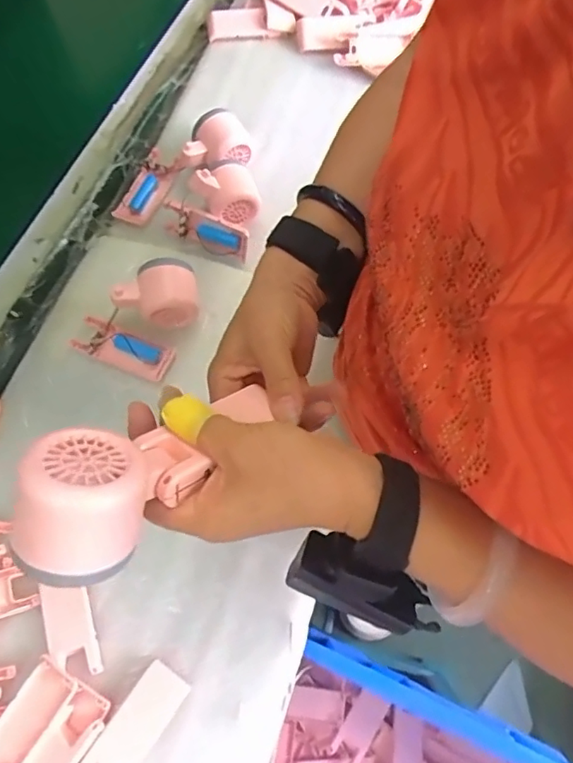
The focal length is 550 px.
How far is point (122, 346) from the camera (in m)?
0.544
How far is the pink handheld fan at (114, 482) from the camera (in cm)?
28.8
